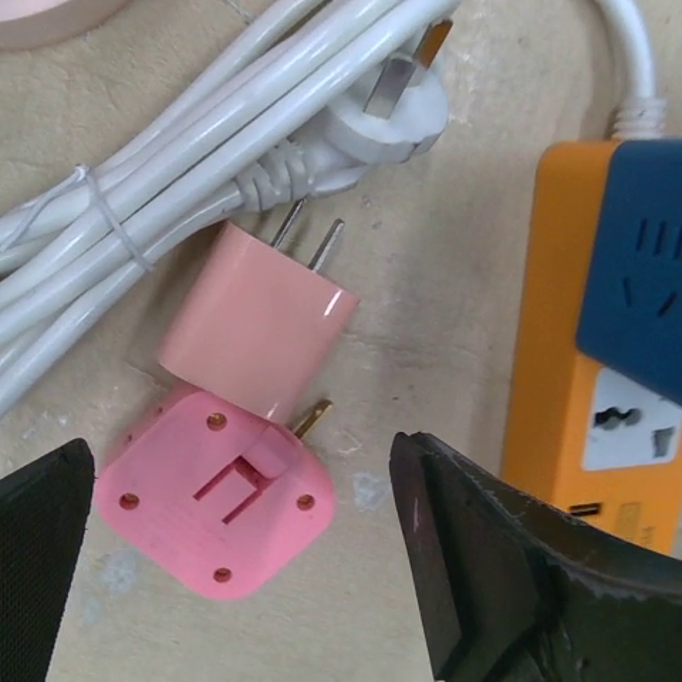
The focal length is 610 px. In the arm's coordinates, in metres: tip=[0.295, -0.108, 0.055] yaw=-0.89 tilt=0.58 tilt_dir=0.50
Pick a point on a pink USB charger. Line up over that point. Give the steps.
Pink USB charger: pixel (216, 493)
Where the gripper would land: (247, 414)
Gap right in the image ~ -0.008 m
Gap up in the image ~ -0.029 m
Image right, in the arm's axes = (cos(yaw), sin(yaw)) = (cos(-0.89), sin(-0.89)) = (0.629, -0.777)
Image up, in the arm's axes = (-sin(yaw), cos(yaw)) = (0.777, 0.629)
Move = gap right * image right + gap up * image up = -0.008 * (0.629, -0.777) + (-0.029) * (0.777, 0.629) = (-0.028, -0.012) m
Goal = tip + move = (0.295, -0.108) + (-0.028, -0.012) = (0.267, -0.120) m
Distance to move = sqrt((-0.028)**2 + (-0.012)**2) = 0.030 m
Lined up before the move (within 0.02 m)? 0.030 >= 0.02, so no
